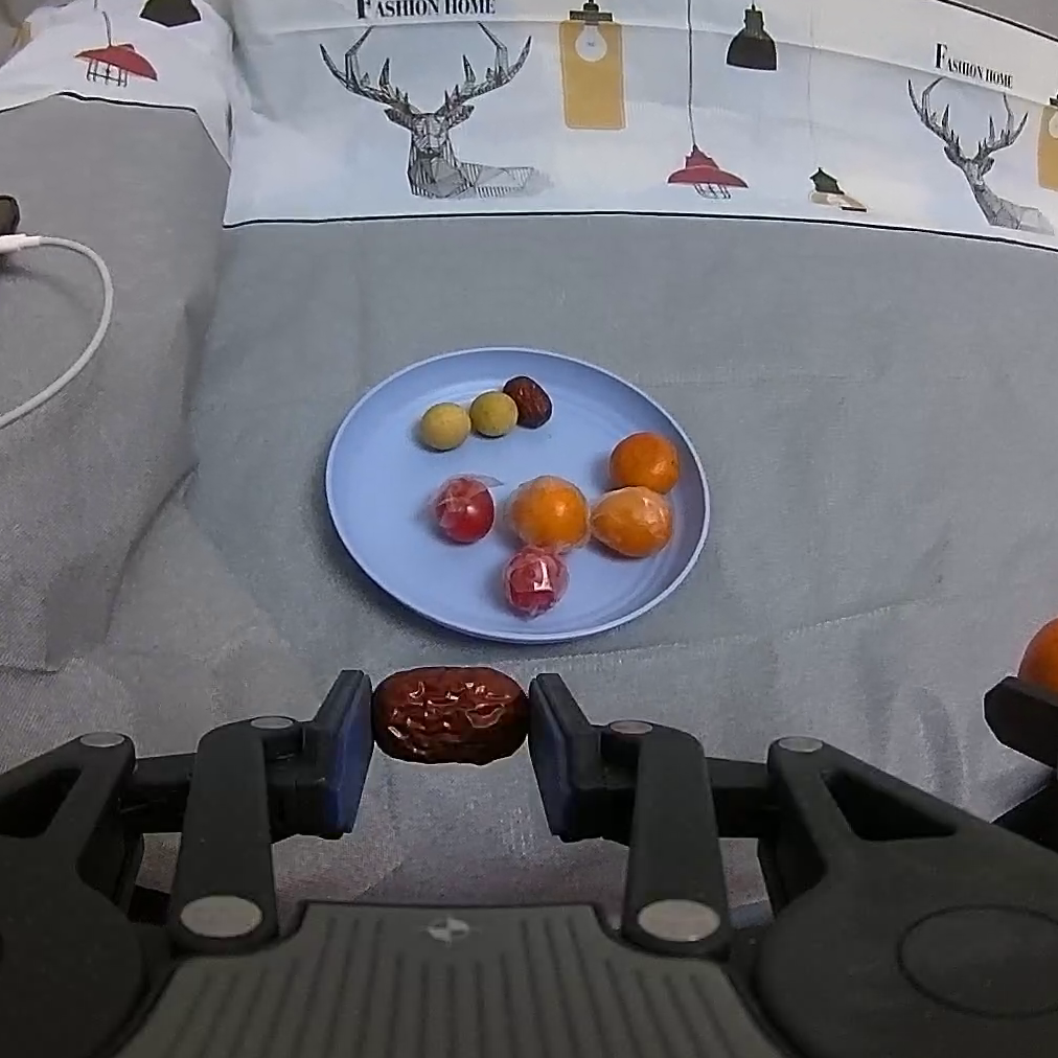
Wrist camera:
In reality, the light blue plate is 19.7 cm wide.
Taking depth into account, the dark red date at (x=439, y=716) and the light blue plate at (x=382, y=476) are 28.4 cm apart.
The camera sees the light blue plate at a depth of 41.4 cm.
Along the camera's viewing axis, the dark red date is 13.7 cm out.
